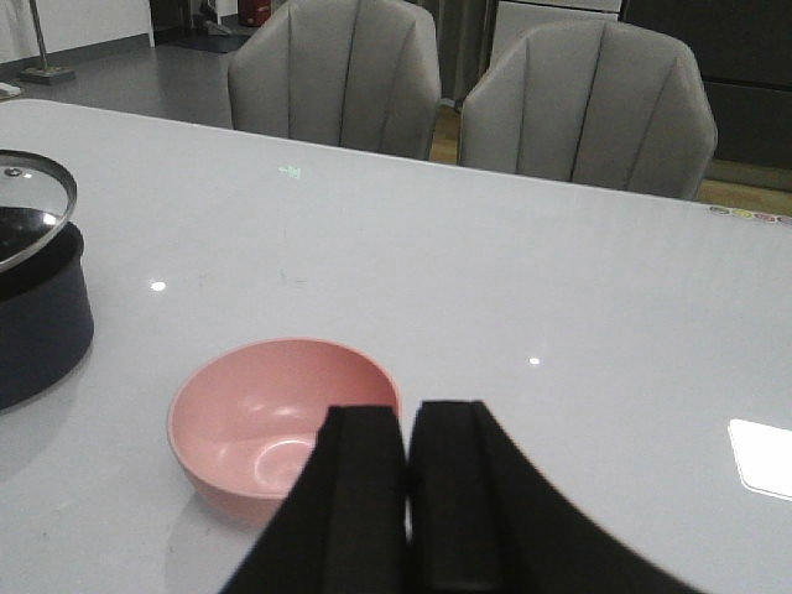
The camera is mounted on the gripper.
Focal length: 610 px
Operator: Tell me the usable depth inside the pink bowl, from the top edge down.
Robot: About 0.052m
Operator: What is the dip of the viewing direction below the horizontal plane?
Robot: About 32 degrees
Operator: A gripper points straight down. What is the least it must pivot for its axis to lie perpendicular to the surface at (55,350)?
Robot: About 88 degrees
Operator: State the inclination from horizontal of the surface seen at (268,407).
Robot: About 50 degrees
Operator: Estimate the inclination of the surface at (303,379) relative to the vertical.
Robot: About 34 degrees
